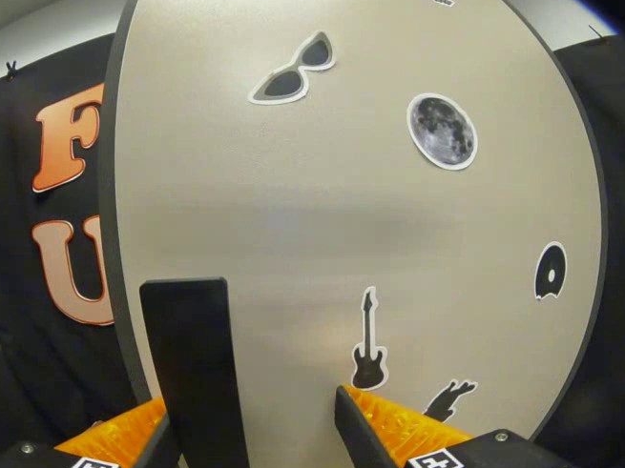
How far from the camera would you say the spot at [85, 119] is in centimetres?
58cm
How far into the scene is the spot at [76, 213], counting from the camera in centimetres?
56cm
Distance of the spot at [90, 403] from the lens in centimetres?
57cm
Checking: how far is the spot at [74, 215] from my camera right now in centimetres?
56cm
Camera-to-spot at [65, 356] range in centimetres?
56cm
